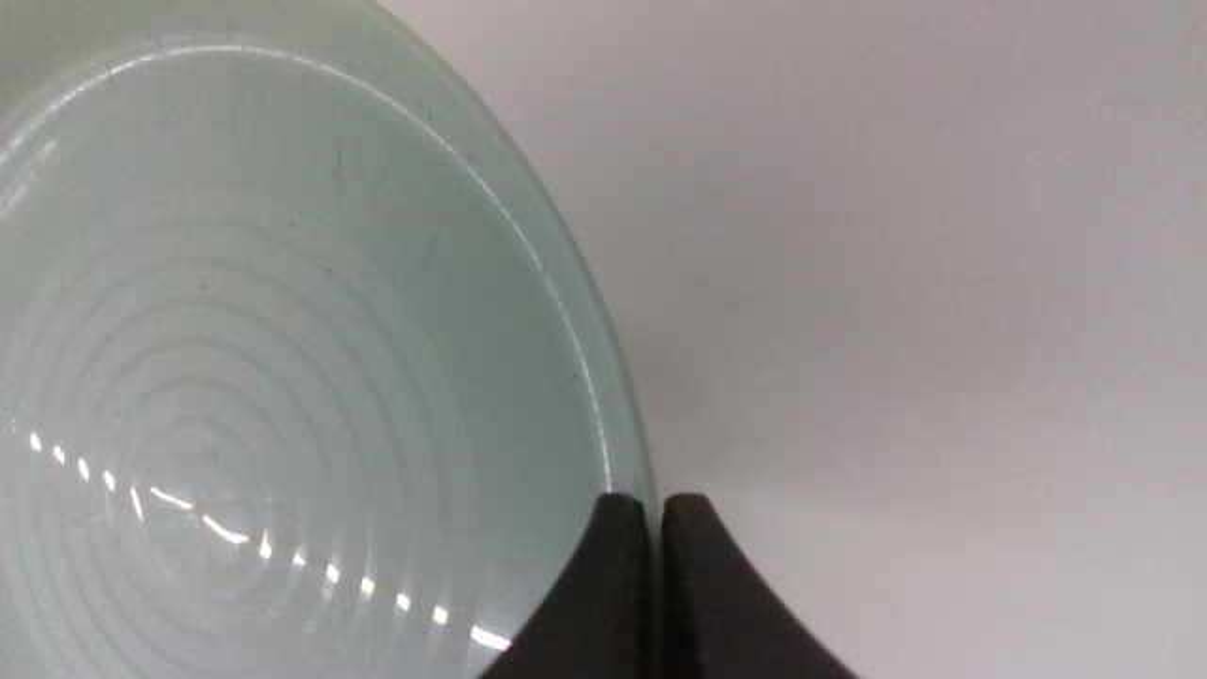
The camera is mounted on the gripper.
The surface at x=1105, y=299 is 0.0 cm above the table.
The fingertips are 14.9 cm off the table.
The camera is 27.0 cm above the table.
